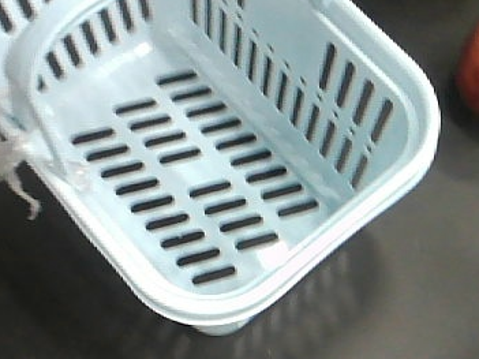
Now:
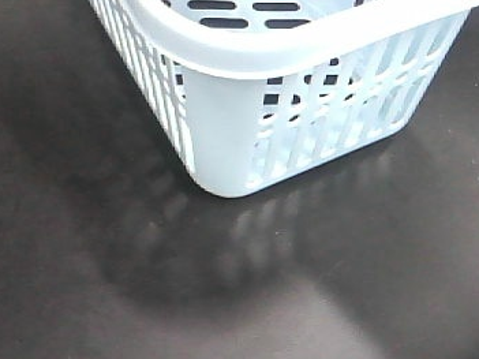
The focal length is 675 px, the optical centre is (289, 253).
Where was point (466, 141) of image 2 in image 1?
[407, 226]
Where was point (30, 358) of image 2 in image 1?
out of view
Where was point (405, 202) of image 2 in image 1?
[367, 298]
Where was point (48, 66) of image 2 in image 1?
[39, 239]
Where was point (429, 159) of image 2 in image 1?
[379, 251]
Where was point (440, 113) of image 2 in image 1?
hidden
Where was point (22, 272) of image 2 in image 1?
out of view
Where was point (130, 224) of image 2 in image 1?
out of view
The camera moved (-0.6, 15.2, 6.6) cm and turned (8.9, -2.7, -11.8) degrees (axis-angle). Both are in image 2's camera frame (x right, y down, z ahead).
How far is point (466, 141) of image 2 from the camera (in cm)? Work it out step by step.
Match in image 1: (407, 226)
Lens distortion: small
With the camera's turn undone = (407, 226) rotated by (-8.9, 2.7, 11.8) degrees = (433, 359)
Disparity in y = 359 - 141 = 218 px
Pixels from centre = 359 - 253 = 106 px
Depth = (focal length · move down - pixels from centre · move ahead) / disparity = (675 · 15.2 - 106 · 6.6) / 218 = (10260 - 699.6) / 218 = 9560.4 / 218 = 43.9 cm
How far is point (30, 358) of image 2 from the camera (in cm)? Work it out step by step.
Match in image 1: out of view, so can't triangulate
Depth by eye ≈ 34.2 cm
